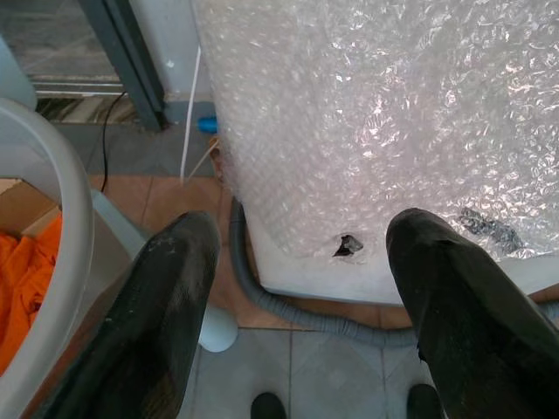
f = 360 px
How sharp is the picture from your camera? It is a little soft and grainy, but the main things are still easy to make out.
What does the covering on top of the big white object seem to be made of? It seems to be clear plastic bubble wrap.
closest to cam between the point at (93, 12) and the point at (502, 121)? Answer in a sentence. The point at (502, 121) is closer.
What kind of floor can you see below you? A tiled floor, grey and brownish-orange
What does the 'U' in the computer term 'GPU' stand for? Unit
